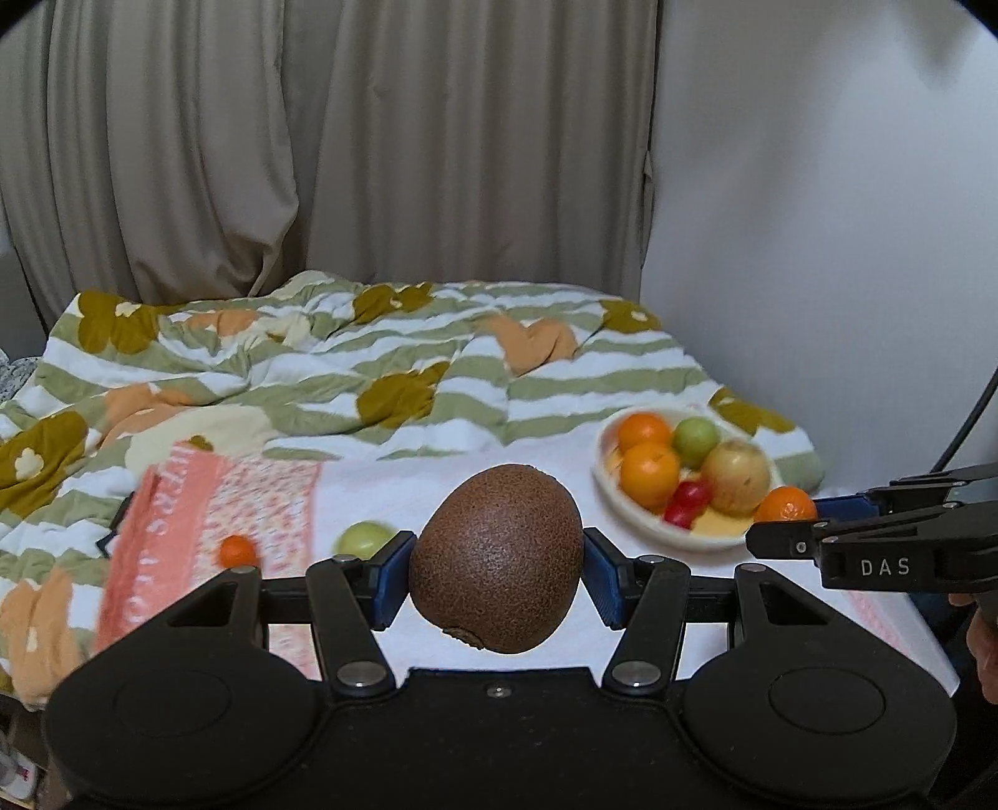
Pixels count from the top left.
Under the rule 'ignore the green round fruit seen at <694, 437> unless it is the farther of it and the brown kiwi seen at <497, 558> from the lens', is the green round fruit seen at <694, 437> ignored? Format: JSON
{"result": "no"}
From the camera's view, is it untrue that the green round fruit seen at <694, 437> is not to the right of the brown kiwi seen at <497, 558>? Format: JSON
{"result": "yes"}
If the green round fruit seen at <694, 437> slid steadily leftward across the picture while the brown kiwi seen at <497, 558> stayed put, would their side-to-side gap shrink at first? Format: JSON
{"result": "yes"}
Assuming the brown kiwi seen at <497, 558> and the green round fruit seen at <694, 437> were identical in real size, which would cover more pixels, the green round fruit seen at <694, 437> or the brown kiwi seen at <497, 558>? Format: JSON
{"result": "the brown kiwi"}
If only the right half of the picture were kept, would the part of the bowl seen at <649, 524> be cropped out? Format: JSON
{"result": "no"}
